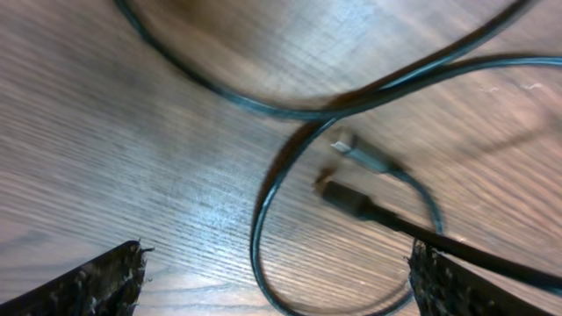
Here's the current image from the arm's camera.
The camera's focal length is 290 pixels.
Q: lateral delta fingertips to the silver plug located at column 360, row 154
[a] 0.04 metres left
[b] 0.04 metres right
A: b
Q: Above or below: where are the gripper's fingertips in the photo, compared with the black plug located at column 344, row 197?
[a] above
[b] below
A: b
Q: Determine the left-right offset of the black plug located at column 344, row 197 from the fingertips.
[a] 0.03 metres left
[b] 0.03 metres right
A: b
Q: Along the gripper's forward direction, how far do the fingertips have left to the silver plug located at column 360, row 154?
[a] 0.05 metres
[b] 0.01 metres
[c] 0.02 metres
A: a
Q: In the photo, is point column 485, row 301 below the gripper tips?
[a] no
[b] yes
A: b
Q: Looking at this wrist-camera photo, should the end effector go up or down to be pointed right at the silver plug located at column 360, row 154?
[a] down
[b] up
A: b
